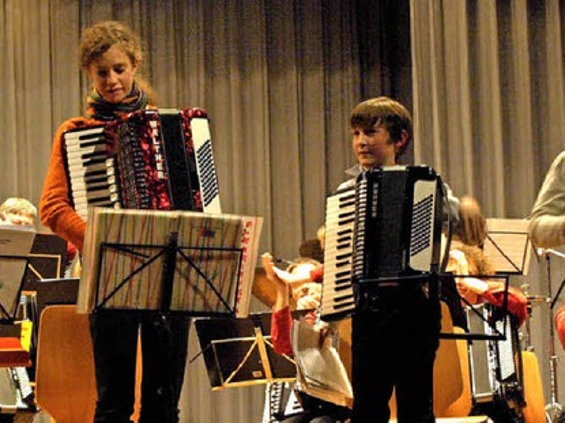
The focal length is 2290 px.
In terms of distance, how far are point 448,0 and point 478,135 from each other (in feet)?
3.29

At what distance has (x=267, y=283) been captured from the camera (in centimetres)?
1188

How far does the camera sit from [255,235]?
7787 mm

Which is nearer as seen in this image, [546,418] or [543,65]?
[546,418]

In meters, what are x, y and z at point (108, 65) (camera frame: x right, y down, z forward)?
(-0.63, -0.53, 8.26)

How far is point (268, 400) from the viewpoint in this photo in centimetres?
1372

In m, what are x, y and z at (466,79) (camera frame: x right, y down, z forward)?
(1.30, -0.94, 16.26)

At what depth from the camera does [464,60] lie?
1629 cm

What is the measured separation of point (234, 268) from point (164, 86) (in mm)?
10915

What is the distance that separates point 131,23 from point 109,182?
34.1ft

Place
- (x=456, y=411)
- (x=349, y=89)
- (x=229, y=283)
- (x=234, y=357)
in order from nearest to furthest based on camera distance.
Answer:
(x=229, y=283) → (x=456, y=411) → (x=234, y=357) → (x=349, y=89)

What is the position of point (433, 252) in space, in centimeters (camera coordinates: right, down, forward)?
(56, 15, 843)

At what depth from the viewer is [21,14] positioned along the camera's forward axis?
17.9 m

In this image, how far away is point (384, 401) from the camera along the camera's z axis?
8.47 meters

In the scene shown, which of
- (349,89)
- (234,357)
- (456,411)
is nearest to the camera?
(456,411)

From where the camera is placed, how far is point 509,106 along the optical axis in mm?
16332

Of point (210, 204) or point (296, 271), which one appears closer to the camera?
point (210, 204)

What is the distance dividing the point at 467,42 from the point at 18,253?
847 cm

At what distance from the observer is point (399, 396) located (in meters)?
8.50

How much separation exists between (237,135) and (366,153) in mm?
9576

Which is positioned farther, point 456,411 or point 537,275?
point 537,275

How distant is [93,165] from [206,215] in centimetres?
73

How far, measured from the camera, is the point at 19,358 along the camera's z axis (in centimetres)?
1063
